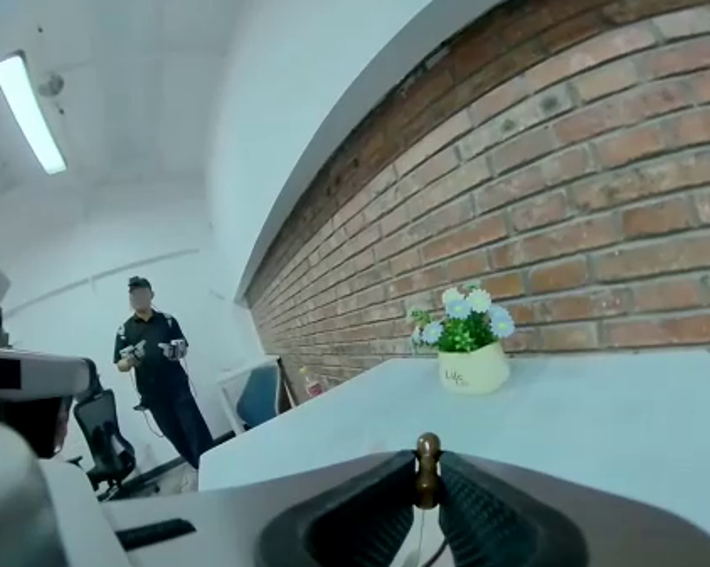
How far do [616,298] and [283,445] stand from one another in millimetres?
645

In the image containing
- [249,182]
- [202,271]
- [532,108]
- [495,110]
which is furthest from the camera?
[202,271]

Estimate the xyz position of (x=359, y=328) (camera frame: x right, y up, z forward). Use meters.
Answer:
(0.012, -0.166, 0.937)

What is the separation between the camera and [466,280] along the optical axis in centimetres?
51.0

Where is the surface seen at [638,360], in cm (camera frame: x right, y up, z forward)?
(41.4, -9.9, 21.4)

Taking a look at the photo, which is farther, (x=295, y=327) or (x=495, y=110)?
(x=295, y=327)

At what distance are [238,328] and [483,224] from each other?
9.608 ft

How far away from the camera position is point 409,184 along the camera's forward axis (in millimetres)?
606

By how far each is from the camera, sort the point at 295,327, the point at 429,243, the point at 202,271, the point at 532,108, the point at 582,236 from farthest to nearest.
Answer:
the point at 202,271
the point at 295,327
the point at 429,243
the point at 532,108
the point at 582,236

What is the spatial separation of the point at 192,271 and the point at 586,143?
3.34 m

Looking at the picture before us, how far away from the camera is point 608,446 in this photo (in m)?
0.13

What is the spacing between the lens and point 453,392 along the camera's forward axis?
15.15 inches

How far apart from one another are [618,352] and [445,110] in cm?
58.1

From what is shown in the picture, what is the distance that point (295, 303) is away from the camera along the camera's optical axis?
1486 mm

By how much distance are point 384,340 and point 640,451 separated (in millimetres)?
734

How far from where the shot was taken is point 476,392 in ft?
1.12

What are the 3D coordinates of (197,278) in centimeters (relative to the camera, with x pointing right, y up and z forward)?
(-176.8, 10.2, 282.2)

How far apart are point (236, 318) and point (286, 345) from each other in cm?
127.3

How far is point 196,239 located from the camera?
2.89 metres

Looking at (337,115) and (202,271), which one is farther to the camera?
(202,271)

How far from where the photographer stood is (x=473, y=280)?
496 millimetres

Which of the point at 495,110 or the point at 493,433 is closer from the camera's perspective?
the point at 493,433

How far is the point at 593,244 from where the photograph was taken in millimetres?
288
